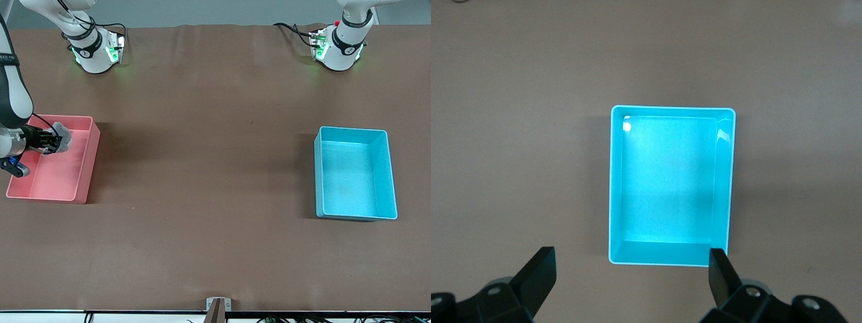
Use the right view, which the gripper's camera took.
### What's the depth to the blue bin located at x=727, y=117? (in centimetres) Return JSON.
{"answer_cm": 53.7}

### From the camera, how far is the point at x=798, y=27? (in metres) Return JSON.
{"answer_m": 0.587}

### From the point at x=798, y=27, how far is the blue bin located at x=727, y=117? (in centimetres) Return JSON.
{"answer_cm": 28.3}

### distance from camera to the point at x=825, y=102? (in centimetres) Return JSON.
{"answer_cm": 60.1}

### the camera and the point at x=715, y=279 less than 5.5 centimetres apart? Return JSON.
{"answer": false}

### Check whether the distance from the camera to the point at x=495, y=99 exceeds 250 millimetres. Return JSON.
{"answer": true}

